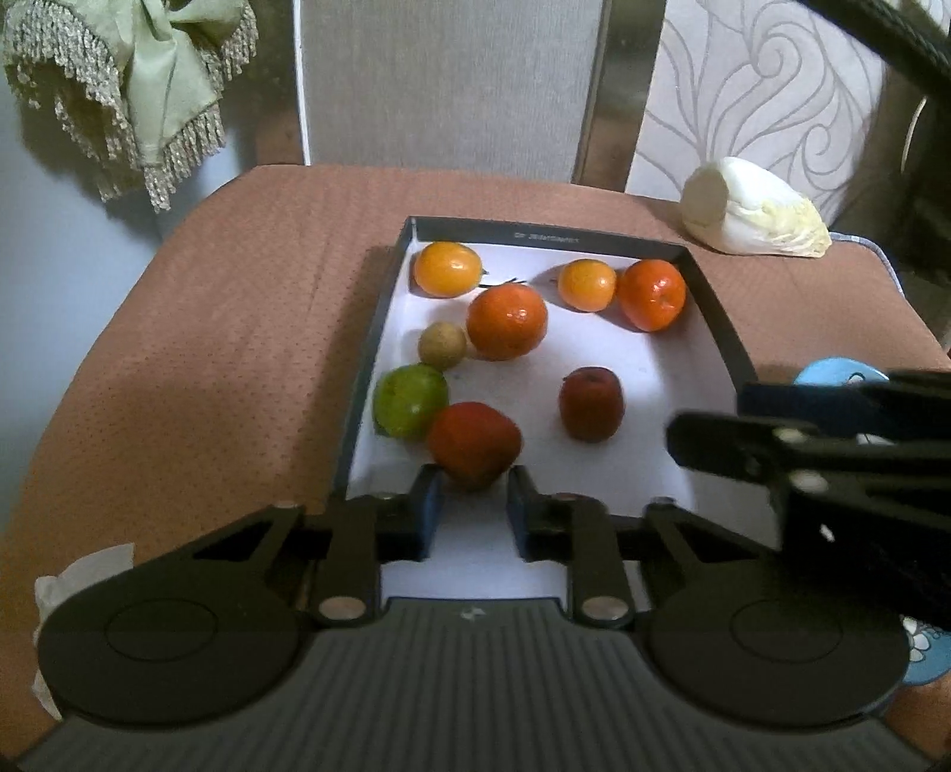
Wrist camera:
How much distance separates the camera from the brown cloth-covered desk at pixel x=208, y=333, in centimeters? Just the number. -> 22.5
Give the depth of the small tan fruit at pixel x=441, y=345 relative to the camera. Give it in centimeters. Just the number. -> 20.6
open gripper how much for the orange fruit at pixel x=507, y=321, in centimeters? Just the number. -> 4.0
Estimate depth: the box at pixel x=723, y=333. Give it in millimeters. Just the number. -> 205
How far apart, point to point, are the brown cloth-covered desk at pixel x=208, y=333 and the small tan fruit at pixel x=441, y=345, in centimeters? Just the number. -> 14.1
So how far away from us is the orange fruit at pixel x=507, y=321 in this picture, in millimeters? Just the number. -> 202
